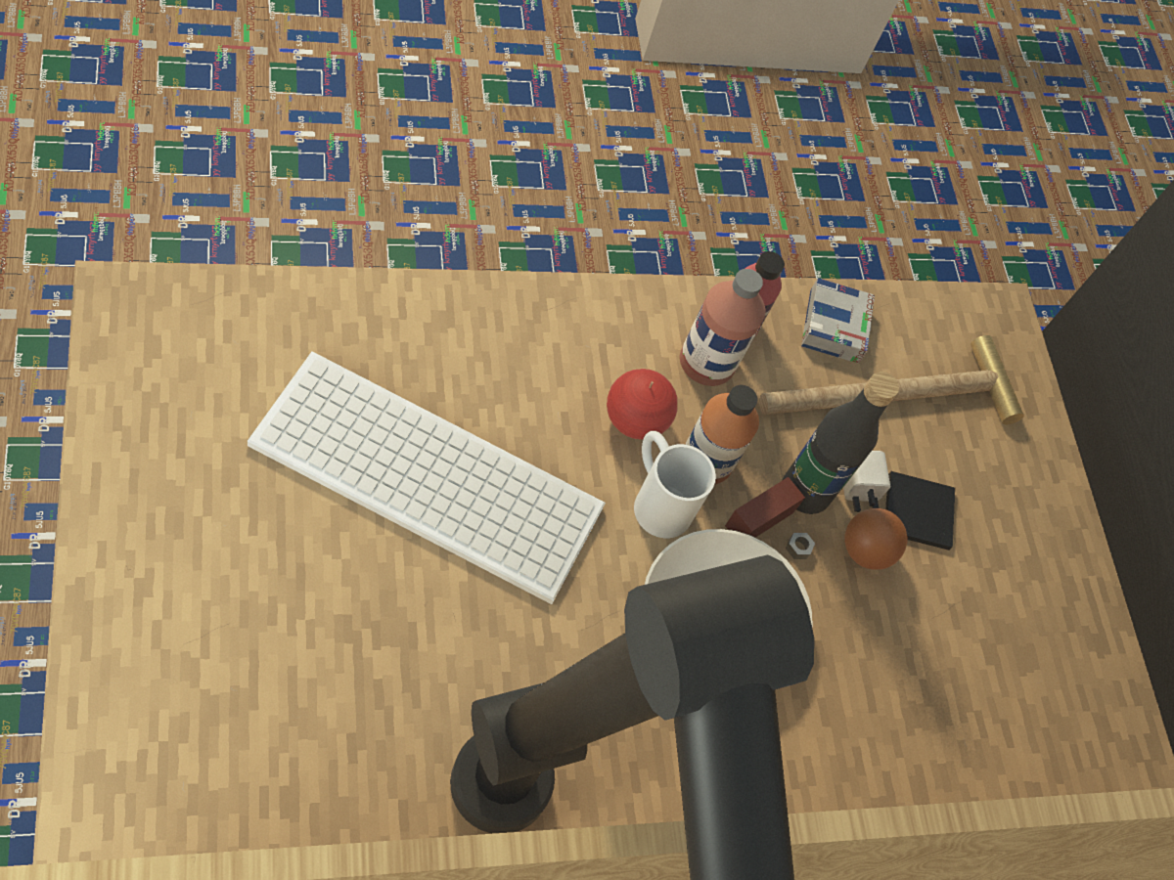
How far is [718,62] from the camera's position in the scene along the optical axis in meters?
2.789

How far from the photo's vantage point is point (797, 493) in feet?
5.030

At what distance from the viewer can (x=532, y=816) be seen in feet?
4.306

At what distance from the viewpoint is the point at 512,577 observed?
1447mm

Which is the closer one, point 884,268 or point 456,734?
point 456,734

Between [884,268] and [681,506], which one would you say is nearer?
[681,506]

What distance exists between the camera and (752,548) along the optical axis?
4.932ft

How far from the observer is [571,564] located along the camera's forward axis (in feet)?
4.815

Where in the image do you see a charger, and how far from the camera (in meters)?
(869, 481), 1.557 meters

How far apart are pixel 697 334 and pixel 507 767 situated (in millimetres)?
592

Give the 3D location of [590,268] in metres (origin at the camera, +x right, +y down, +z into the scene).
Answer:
(0.006, -0.304, 2.495)

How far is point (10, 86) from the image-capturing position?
95.90 inches

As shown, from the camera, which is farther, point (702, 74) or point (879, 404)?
point (702, 74)

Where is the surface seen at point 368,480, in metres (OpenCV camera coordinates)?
(-0.227, 0.042, 1.463)

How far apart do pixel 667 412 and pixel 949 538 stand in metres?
0.352

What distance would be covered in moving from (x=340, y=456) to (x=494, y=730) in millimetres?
419

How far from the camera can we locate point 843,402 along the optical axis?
163.0 centimetres

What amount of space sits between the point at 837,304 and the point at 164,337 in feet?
2.538

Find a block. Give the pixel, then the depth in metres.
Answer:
(766, 509), 1.515 metres
